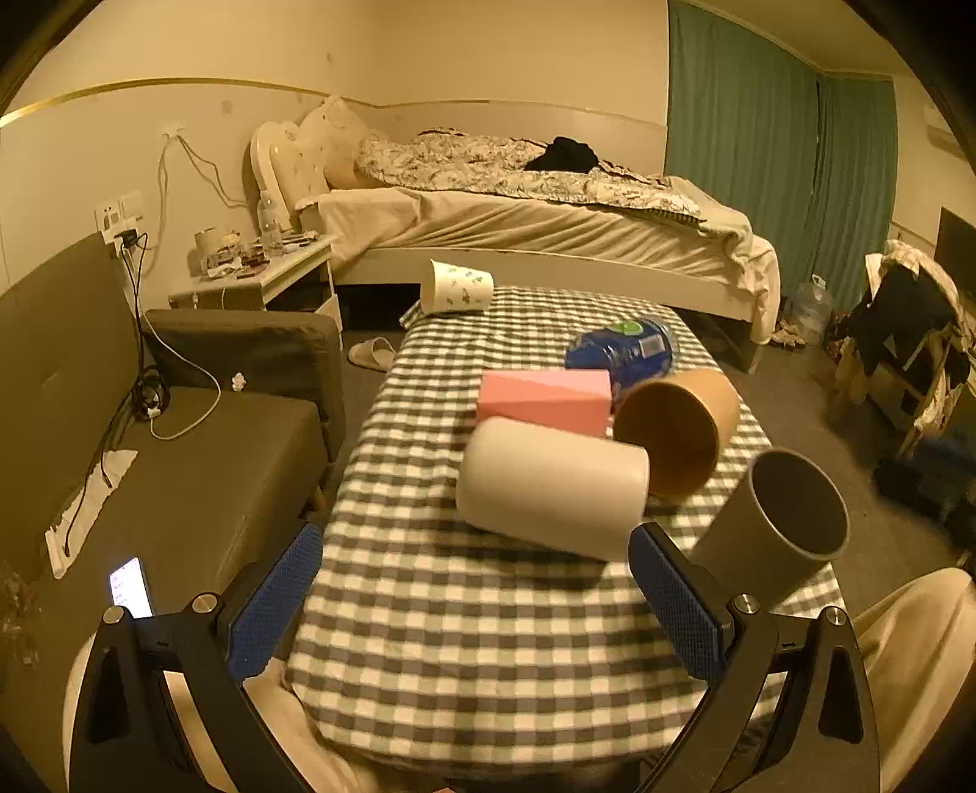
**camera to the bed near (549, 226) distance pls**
113.9 cm.

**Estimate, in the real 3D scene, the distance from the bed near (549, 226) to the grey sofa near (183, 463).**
123.0 cm.

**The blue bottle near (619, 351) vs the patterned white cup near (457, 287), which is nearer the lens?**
The blue bottle.

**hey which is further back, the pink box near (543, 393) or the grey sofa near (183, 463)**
The grey sofa.

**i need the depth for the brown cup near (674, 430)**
28.1 cm.

